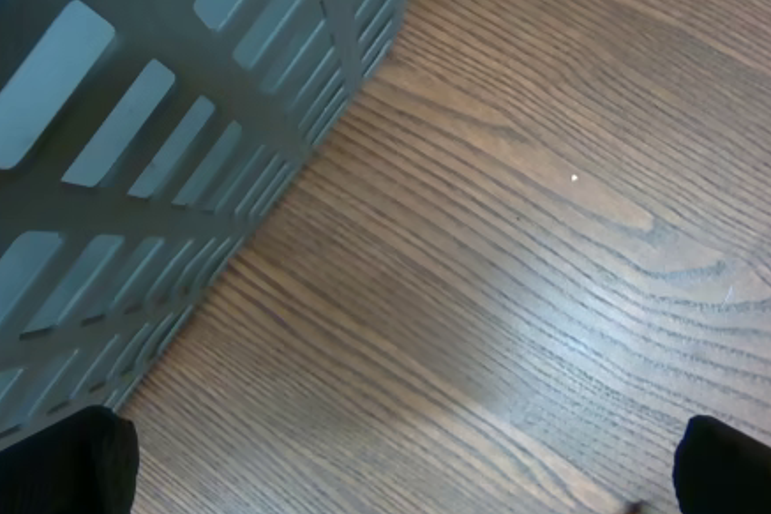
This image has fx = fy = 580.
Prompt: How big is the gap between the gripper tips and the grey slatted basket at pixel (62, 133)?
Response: That's about 8.0 cm.

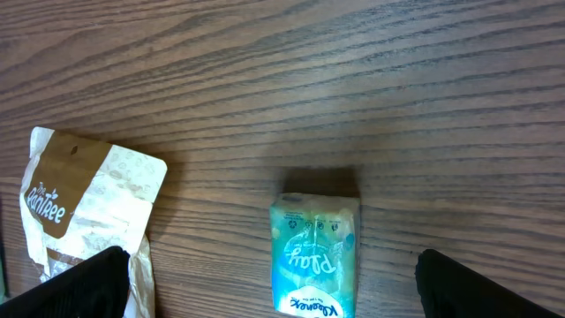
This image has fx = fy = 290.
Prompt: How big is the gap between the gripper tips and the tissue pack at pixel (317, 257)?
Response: That's about 6.1 cm.

